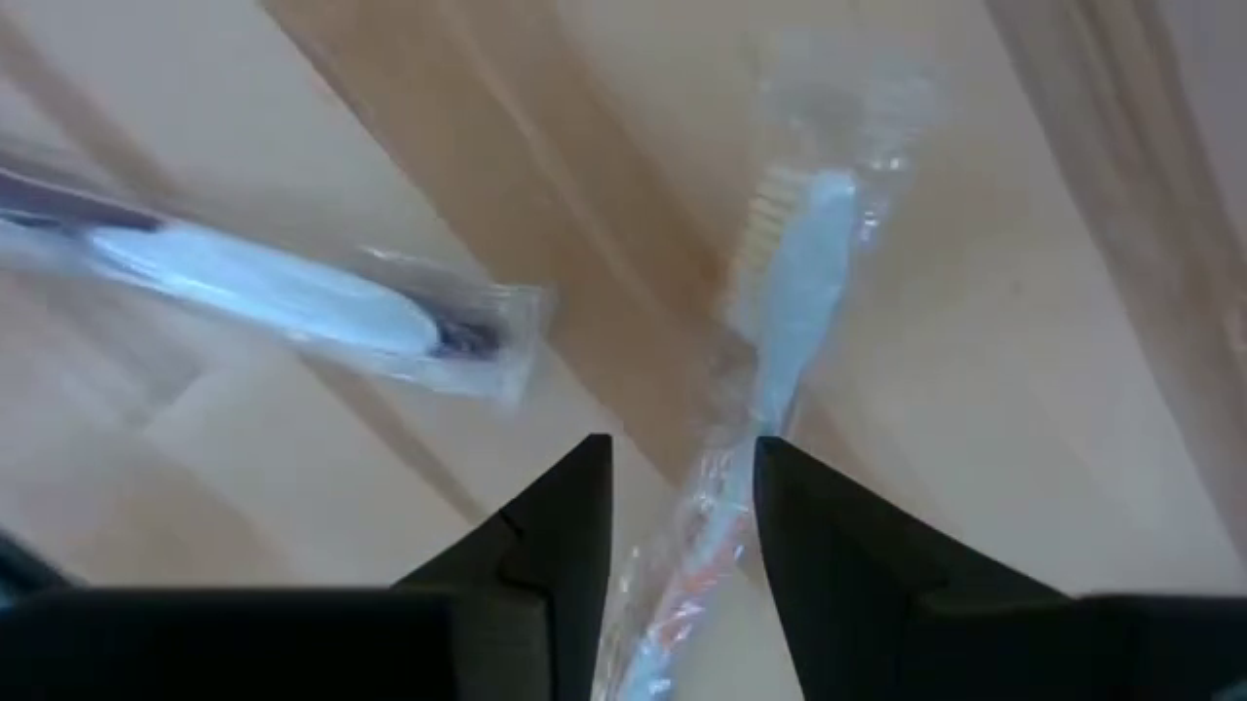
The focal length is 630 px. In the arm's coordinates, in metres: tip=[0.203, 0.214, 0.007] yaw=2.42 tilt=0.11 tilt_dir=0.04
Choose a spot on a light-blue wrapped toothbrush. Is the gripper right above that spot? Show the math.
Light-blue wrapped toothbrush: pixel (780, 293)
Where the gripper would land: (682, 403)
Gap right in the picture ≈ 0.016 m
Gap up in the picture ≈ 0.024 m
Picture right, in the arm's axes = (cos(yaw), sin(yaw)) = (cos(2.42), sin(2.42)) = (-0.751, 0.661)
Picture up, in the arm's axes = (-sin(yaw), cos(yaw)) = (-0.661, -0.751)
Move = gap right × picture right + gap up × picture up = 0.016 × (-0.751, 0.661) + 0.024 × (-0.661, -0.751) = (-0.028, -0.007) m
New position = tip + move = (0.203, 0.214) + (-0.028, -0.007) = (0.175, 0.207) m
Length of the move = √((-0.028)² + (-0.007)²) = 0.029 m
Lined up (within 0.02 m)? 0.029 ≥ 0.02, so no
